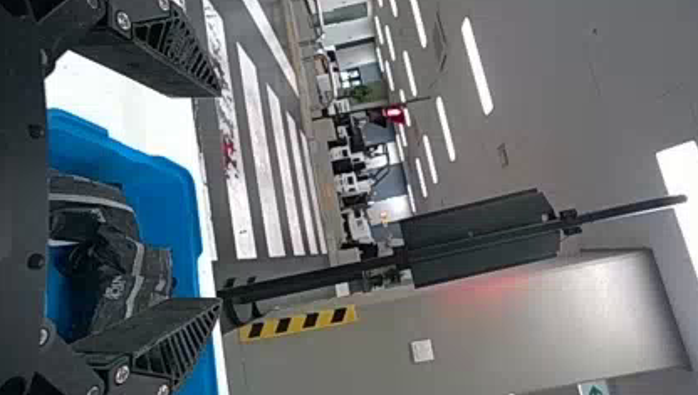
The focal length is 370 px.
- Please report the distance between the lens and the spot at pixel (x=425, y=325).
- Somewhere near 2.33m.
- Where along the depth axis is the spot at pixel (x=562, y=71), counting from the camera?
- About 2.91m from the camera.
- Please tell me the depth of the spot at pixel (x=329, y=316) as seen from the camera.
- The depth is 2.41m.
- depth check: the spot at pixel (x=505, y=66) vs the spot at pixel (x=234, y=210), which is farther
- The spot at pixel (x=505, y=66) is the more distant one.
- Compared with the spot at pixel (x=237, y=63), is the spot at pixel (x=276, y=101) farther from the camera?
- yes
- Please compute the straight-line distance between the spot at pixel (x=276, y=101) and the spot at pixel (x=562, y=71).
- Looks like 3.47m.
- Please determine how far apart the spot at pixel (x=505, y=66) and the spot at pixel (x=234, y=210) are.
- Close to 3.19m.
